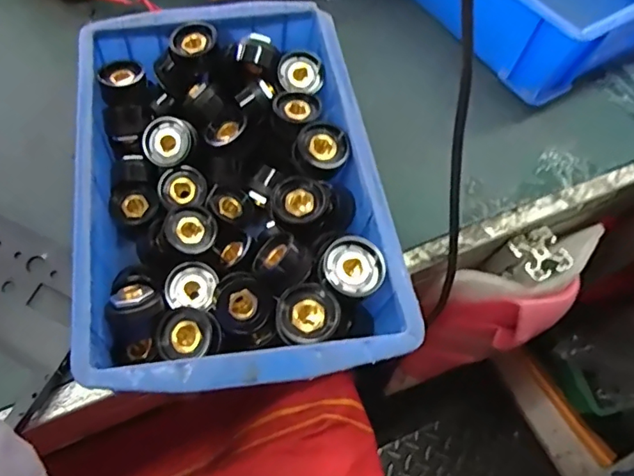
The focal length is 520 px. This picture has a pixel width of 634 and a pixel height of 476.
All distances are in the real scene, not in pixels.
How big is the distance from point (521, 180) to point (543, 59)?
10.3 centimetres

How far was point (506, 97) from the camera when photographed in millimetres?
514

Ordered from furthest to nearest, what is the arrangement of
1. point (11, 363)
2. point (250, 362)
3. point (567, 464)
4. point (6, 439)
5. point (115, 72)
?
1. point (567, 464)
2. point (115, 72)
3. point (11, 363)
4. point (250, 362)
5. point (6, 439)

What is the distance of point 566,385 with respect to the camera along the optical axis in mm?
1099

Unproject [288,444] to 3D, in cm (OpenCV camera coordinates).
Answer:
(-3.3, 20.6, 53.3)

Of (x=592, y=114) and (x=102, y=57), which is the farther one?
(x=592, y=114)

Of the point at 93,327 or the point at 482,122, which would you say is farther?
the point at 482,122

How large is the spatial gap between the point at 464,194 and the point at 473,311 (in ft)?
0.380

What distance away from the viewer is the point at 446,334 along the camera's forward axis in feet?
1.875

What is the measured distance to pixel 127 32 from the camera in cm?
39.3

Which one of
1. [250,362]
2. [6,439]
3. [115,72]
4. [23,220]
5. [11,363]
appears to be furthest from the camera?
[23,220]

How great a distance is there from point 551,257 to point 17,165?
1.562 feet

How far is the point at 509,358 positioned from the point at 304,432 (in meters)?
0.667

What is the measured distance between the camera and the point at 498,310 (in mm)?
495

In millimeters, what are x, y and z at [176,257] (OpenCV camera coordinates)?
(-104, 14, 367)

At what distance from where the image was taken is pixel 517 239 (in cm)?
48.4

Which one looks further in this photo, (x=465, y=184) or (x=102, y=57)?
(x=465, y=184)

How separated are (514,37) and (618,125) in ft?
0.430

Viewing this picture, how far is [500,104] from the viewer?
51.2 cm

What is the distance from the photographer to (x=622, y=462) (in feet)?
3.518

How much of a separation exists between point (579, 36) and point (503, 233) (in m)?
0.164

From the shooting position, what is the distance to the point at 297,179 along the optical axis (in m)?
0.364

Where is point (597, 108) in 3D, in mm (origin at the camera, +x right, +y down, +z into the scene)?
(251, -122, 526)
